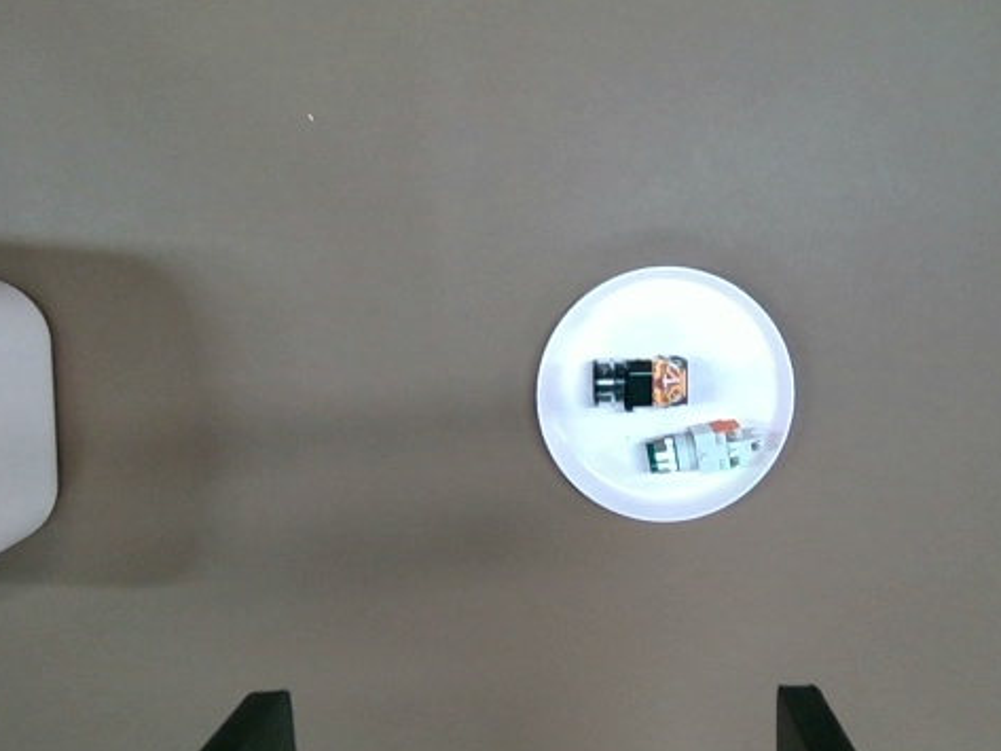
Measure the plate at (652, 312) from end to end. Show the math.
Actual size ≈ 18.6 cm
Edges: (536, 394), (792, 394)
Apparent size = 792 − 536 = 256 px
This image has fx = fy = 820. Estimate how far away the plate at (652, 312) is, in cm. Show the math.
Depth = focal length × actual size ÷ apparent size = 820 × 18.6 ÷ 256 = 59.6 cm
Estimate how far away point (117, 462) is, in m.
0.616
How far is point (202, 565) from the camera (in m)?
0.628
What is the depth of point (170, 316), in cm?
59.9
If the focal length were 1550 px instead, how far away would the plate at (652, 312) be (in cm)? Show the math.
Depth = focal length × actual size ÷ apparent size = 1550 × 18.6 ÷ 256 = 112.6 cm
